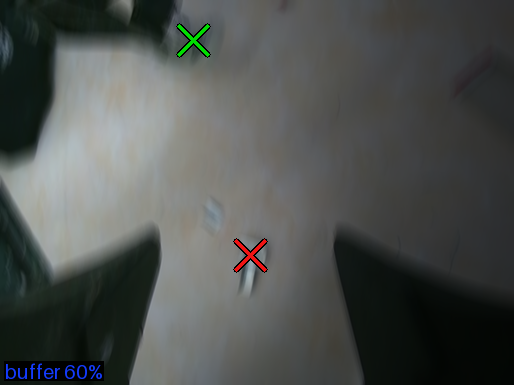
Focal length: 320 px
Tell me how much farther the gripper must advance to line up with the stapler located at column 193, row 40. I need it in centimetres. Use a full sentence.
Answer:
The approach depth from the fingertips to the stapler located at column 193, row 40 is about 16.1 cm.
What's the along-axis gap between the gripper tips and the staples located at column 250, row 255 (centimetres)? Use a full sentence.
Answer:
For the fingertips to be even with the staples located at column 250, row 255, the arm must advance 6.1 cm.
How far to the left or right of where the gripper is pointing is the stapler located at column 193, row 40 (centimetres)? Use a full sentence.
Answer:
The side offset from the fingertips to the stapler located at column 193, row 40 works out to 4.4 cm left.
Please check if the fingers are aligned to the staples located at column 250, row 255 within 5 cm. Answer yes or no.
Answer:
no
